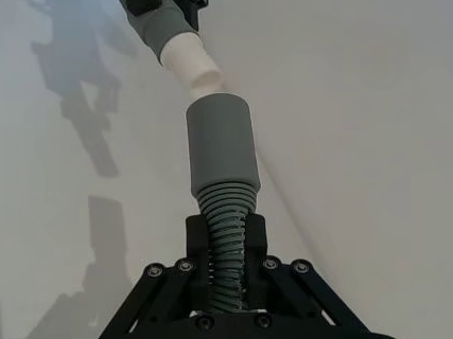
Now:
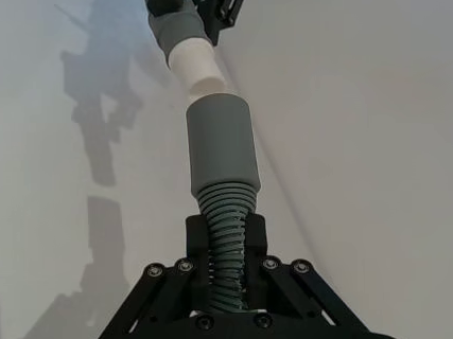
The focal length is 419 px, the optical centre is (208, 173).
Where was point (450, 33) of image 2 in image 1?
out of view
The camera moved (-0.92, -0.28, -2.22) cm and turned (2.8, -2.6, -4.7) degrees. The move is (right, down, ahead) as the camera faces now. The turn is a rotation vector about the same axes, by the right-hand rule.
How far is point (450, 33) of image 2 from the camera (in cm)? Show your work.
Match in image 1: out of view, so can't triangulate
Depth by eye ≈ 55.0 cm
